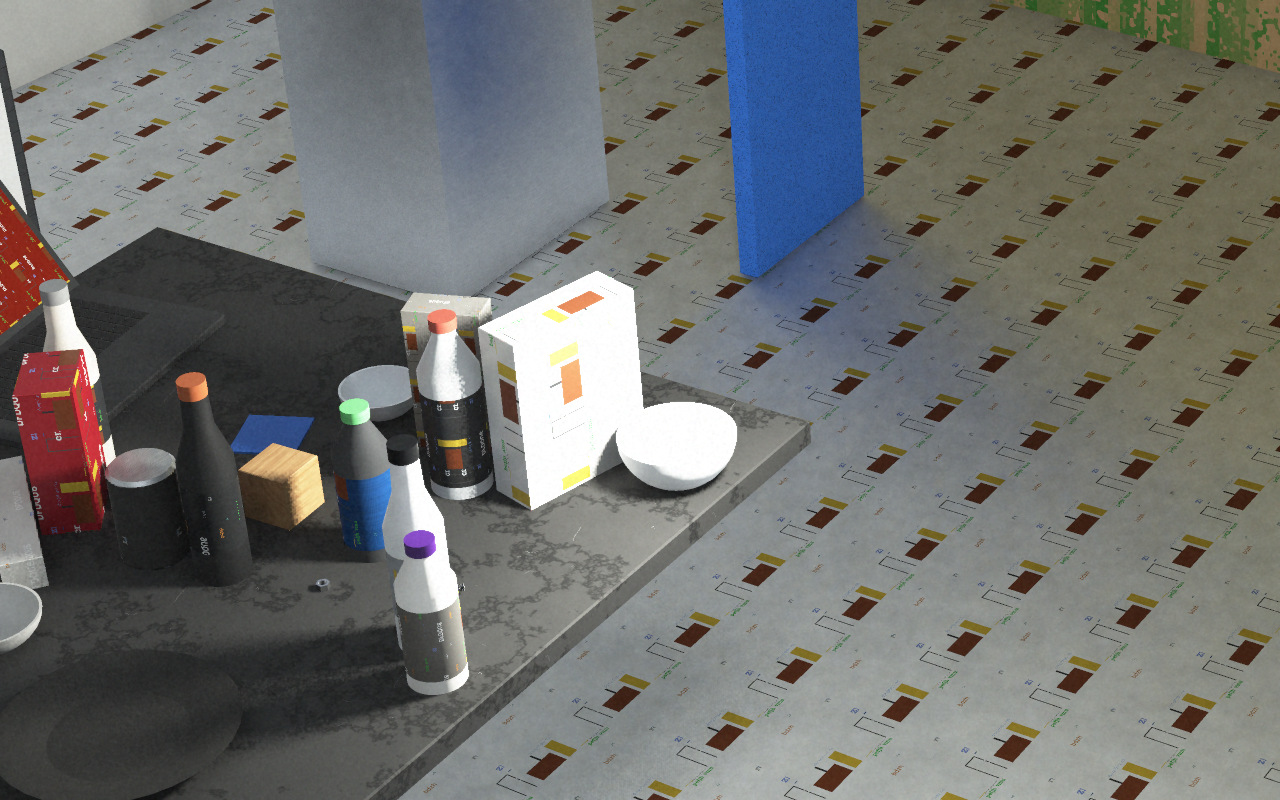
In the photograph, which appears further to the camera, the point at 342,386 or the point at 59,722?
the point at 342,386

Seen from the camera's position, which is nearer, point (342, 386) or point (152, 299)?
point (342, 386)

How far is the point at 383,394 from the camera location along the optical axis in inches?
130.19

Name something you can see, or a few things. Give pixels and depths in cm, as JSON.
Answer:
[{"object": "block", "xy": [281, 486], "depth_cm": 306.0}, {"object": "bottle", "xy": [210, 491], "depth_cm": 294.7}]

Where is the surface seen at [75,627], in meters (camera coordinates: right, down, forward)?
(-0.574, 0.231, 2.963)

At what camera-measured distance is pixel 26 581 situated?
9.910ft

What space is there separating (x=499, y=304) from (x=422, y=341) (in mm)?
1771

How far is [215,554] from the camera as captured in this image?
2986 mm

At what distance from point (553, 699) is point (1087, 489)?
0.892m

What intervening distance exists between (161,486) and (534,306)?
0.428 m

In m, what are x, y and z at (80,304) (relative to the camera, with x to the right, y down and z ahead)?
(-0.678, -0.116, 3.532)

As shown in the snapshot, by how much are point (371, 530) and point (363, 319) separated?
1.724 feet

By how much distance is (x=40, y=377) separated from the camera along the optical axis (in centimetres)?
305.5

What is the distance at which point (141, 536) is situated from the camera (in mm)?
3015

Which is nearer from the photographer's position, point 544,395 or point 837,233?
point 544,395

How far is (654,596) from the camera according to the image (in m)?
4.138

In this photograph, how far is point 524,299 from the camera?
4.916 meters

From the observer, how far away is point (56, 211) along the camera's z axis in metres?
5.333
